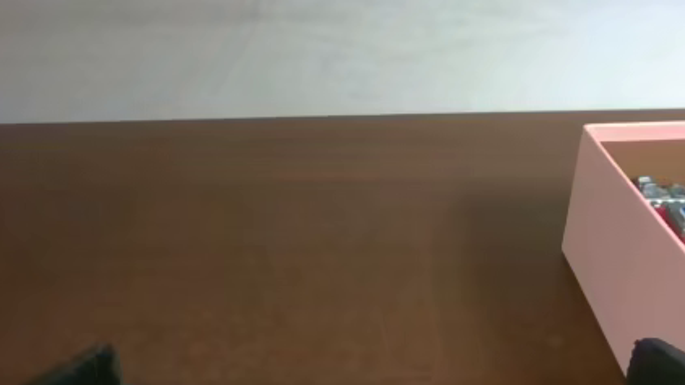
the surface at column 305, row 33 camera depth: 591 millimetres
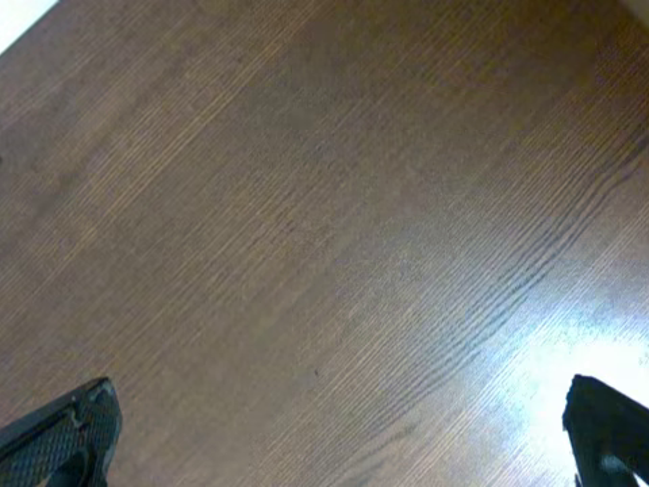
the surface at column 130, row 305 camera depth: 327 millimetres
